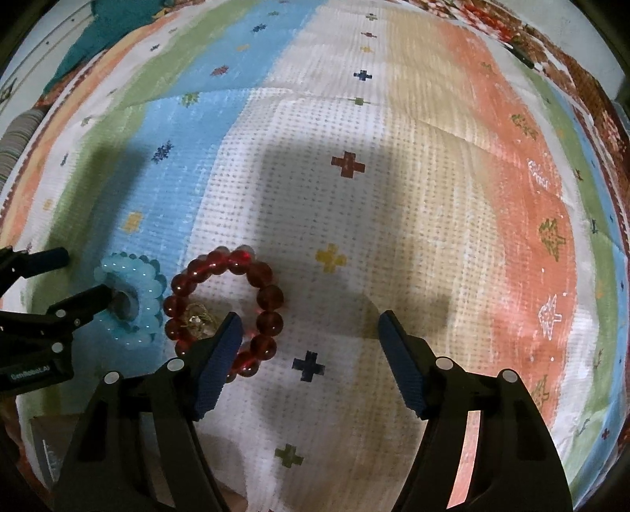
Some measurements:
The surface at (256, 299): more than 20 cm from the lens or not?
No

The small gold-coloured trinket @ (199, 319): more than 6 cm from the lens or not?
Yes

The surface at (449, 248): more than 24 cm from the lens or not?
No

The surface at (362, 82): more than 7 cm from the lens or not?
Yes

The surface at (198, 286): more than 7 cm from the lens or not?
Yes

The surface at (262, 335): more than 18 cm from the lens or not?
No

